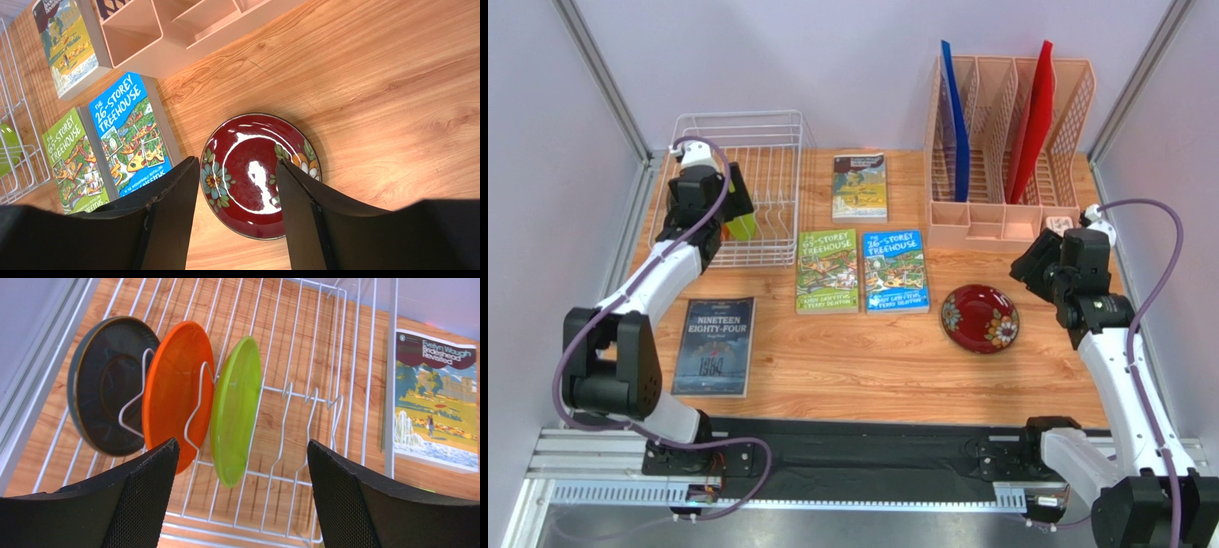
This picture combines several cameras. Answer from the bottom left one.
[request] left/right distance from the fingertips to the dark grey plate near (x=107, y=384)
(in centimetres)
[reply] Should be 12.7 cm to the left.
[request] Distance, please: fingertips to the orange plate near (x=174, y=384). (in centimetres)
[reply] 9.7 cm from the fingertips.
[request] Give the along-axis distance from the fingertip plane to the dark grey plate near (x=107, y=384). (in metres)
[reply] 0.084 m in the pointing direction.
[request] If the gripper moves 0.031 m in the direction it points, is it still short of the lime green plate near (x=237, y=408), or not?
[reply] yes
